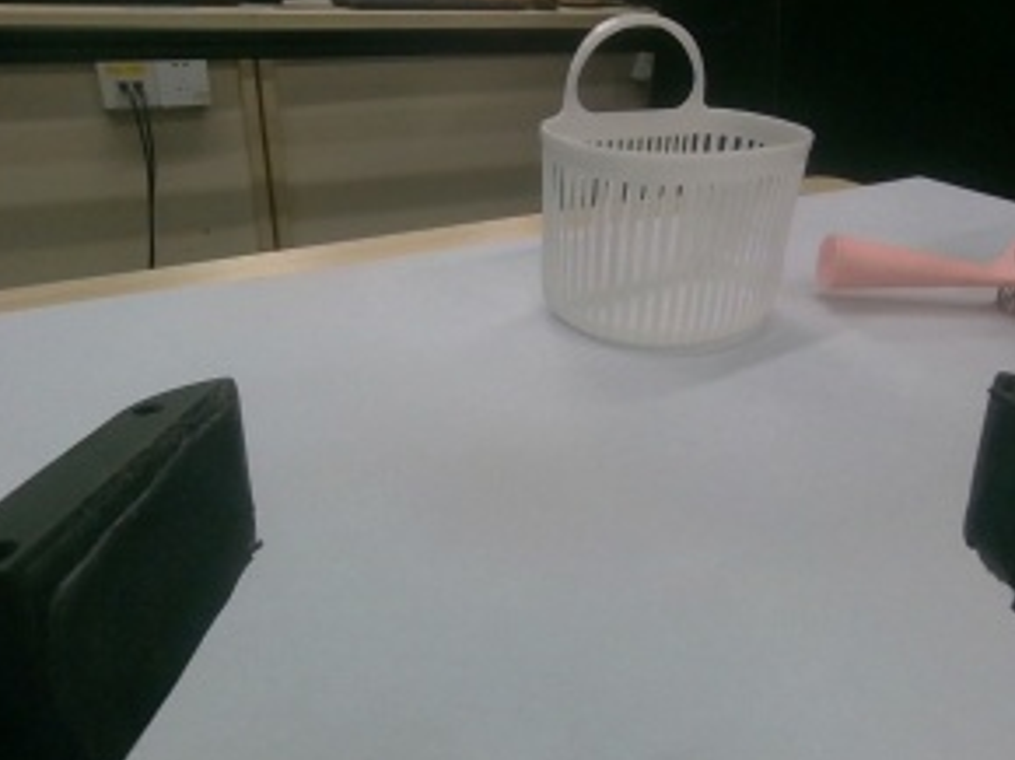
In this shot, the vertical image direction of the basket at (670, 180) with respect to the handle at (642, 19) is down.
Centring the basket at (670, 180) horizontally in the photo means moving it to the left.
